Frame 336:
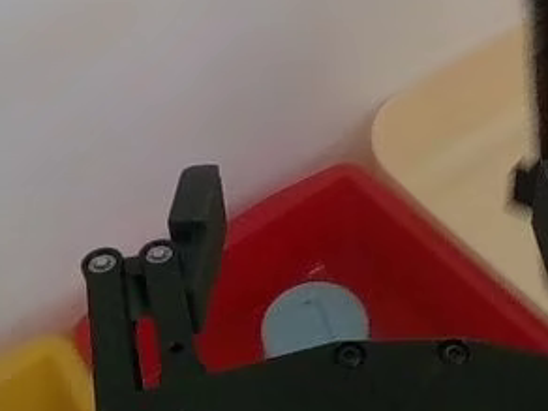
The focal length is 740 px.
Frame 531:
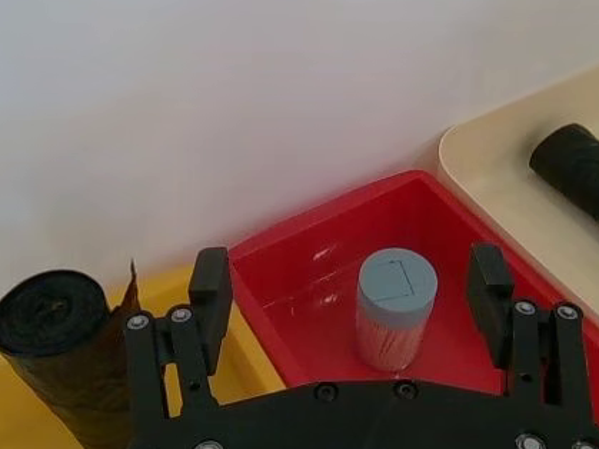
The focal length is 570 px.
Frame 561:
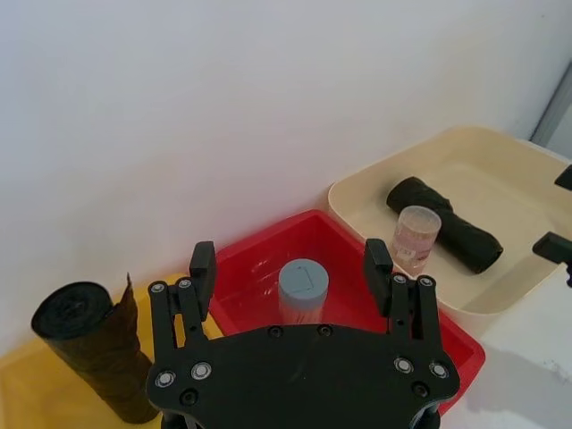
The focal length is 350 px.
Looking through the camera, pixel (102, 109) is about 265 millimeters away.
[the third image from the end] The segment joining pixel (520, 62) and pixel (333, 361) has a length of 466 millimeters.
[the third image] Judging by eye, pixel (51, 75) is 235 millimeters from the camera.
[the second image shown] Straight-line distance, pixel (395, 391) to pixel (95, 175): 268 millimeters.
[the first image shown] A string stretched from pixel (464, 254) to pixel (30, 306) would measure 226 millimeters.
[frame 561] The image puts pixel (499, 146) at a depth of 581 millimeters.
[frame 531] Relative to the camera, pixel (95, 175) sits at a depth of 333 millimeters.
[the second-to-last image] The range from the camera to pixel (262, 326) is 354 millimeters.
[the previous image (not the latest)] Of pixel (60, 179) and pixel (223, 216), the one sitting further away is pixel (223, 216).
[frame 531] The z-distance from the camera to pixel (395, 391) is 111 millimeters.
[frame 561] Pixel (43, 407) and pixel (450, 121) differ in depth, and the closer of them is pixel (43, 407).
